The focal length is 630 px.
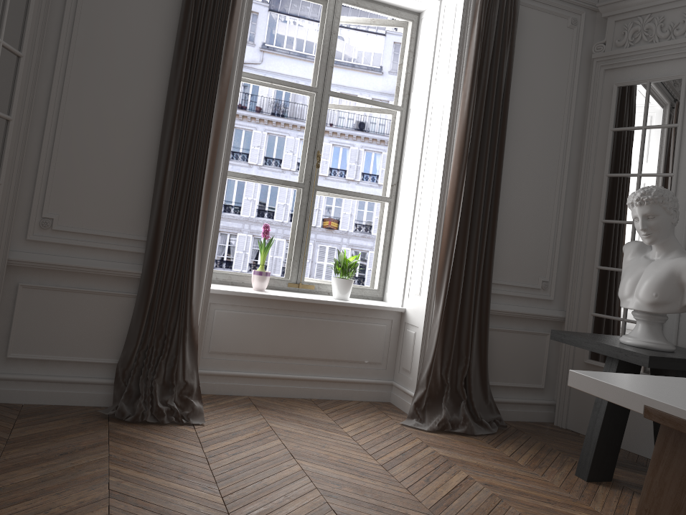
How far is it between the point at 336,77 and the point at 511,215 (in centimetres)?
388

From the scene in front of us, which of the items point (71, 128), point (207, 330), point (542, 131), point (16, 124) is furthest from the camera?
point (542, 131)

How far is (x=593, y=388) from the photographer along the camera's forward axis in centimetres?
230

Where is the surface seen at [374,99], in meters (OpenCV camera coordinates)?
(0.40, -1.98, 7.81)

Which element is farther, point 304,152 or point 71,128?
point 304,152

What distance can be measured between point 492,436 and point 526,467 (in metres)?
0.55

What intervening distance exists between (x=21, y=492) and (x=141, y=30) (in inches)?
98.2

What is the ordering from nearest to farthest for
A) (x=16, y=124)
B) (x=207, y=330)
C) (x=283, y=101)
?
(x=16, y=124) → (x=207, y=330) → (x=283, y=101)

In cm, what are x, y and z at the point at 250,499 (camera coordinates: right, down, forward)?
(-39, 100, 274)

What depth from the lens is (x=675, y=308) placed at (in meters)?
3.49

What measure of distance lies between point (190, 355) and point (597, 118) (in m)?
3.31

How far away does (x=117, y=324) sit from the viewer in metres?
3.71

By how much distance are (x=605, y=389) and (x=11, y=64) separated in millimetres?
3066

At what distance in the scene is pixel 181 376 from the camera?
3.69 metres

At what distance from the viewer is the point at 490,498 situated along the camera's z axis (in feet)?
10.3

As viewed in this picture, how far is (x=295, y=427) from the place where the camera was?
382 centimetres

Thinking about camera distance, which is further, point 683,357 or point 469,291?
point 469,291

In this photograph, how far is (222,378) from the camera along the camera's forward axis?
169 inches

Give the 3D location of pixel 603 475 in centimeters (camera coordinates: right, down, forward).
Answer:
(142, 119, 360)

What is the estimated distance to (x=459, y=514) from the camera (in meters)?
2.88

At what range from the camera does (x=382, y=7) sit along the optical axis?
4849mm

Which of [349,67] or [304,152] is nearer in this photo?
[304,152]

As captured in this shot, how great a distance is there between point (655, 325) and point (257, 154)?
16.6ft
